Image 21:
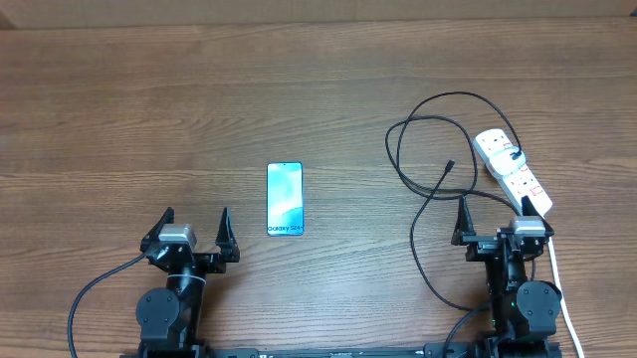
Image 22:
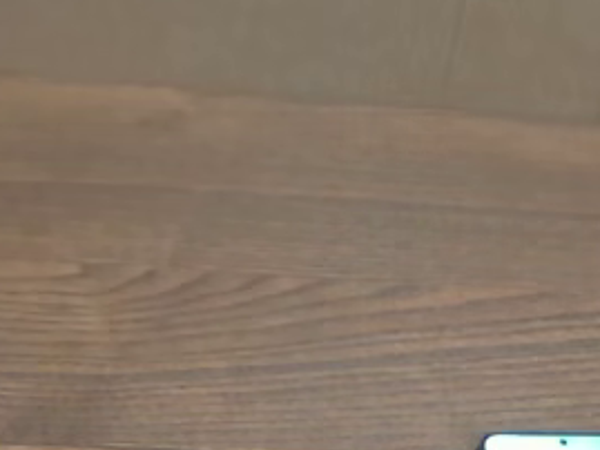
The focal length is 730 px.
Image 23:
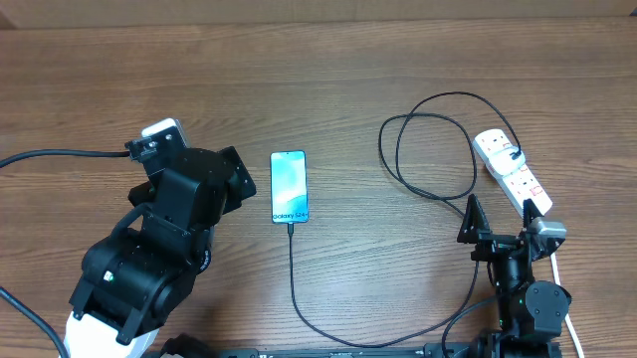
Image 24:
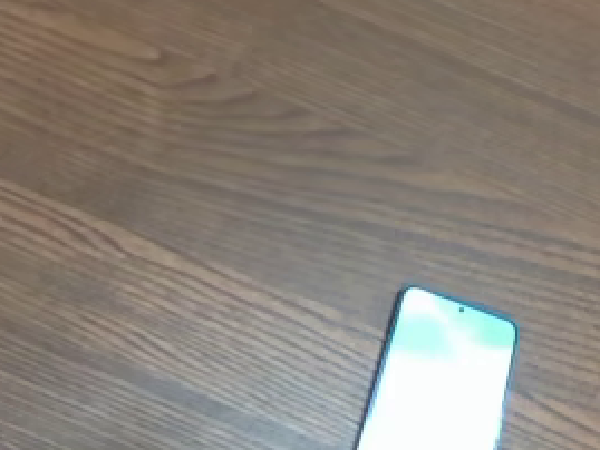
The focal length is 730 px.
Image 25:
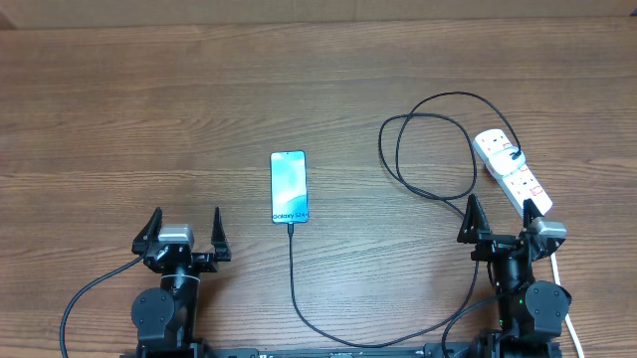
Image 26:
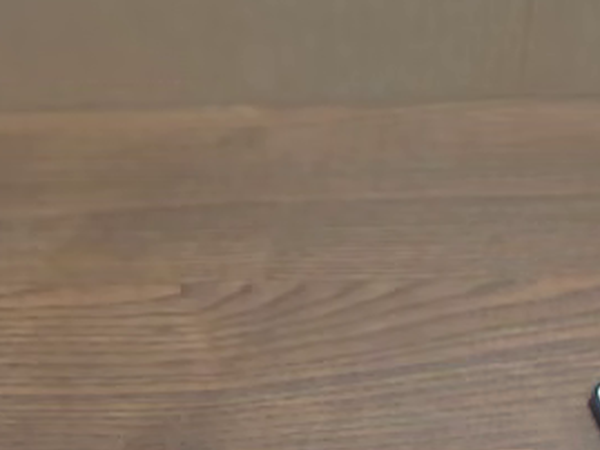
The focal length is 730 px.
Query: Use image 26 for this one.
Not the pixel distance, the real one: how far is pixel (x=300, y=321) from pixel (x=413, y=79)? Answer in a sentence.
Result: A string stretched from pixel (x=300, y=321) to pixel (x=413, y=79) would measure 0.31 m.
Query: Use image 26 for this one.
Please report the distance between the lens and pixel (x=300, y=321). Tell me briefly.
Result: The z-distance from the camera to pixel (x=300, y=321) is 0.38 m.
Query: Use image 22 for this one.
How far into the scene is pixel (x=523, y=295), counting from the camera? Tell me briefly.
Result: From the lens, pixel (x=523, y=295) is about 0.41 m away.
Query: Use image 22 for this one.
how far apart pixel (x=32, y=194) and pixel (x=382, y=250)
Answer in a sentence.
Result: The actual distance between pixel (x=32, y=194) and pixel (x=382, y=250) is close to 0.22 m.
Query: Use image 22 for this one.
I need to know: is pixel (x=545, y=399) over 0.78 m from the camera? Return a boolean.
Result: False
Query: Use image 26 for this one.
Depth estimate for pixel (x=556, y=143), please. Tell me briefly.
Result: Pixel (x=556, y=143) has a depth from the camera of 0.54 m.
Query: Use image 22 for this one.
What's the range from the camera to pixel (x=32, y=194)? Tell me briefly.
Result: The camera depth at pixel (x=32, y=194) is 0.46 m.
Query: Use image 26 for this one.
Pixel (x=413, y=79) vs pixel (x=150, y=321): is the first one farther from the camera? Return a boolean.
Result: True
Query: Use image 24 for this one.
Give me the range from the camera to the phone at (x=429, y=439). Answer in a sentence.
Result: The camera is separated from the phone at (x=429, y=439) by 0.41 m.
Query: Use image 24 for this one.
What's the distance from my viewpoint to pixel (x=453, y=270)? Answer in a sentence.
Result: The estimated depth of pixel (x=453, y=270) from the camera is 0.45 m.
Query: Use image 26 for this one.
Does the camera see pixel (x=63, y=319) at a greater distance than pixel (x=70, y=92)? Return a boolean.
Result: False
